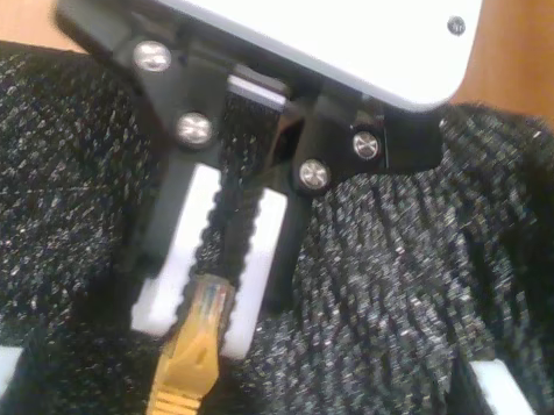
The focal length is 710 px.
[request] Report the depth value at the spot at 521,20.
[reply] Around 63.7 inches
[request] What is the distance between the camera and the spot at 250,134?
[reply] Around 19.3 inches
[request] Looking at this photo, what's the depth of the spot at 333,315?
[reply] Around 18.4 inches
